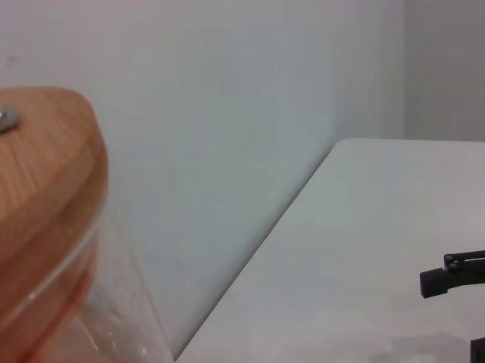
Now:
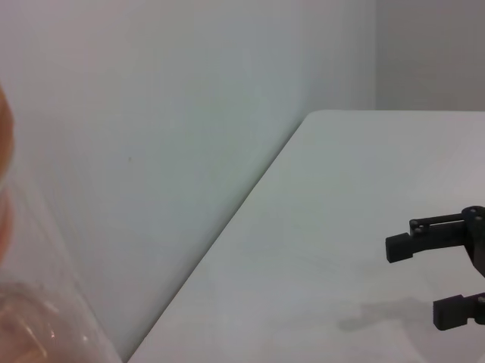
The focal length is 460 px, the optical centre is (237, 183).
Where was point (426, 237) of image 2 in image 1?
[461, 273]
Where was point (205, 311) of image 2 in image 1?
[234, 337]
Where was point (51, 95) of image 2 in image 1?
[99, 124]
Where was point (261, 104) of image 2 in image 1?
[293, 132]
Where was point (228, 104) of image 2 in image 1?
[261, 132]
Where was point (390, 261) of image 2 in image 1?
[425, 296]
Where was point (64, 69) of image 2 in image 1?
[112, 100]
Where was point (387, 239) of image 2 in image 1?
[421, 274]
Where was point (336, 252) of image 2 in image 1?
[366, 283]
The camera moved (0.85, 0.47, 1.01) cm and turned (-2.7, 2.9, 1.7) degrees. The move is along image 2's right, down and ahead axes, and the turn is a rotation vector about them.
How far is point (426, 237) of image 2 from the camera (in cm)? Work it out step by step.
Same point in image 1: (461, 273)
Lens distortion: small
Corrected for the turn = (461, 273) rotated by (2.7, -2.9, -1.7) degrees = (433, 243)
Disparity in x = 433 - 426 = 7 px, too small to triangulate
Depth by eye ~ 30.7 cm
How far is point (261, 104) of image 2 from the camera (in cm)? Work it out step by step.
Same point in image 1: (293, 132)
Lens distortion: small
Corrected for the turn = (293, 132) rotated by (2.7, -2.9, -1.7) degrees = (268, 109)
Disparity in x = 268 - 261 = 7 px, too small to triangulate
Depth by eye ~ 61.0 cm
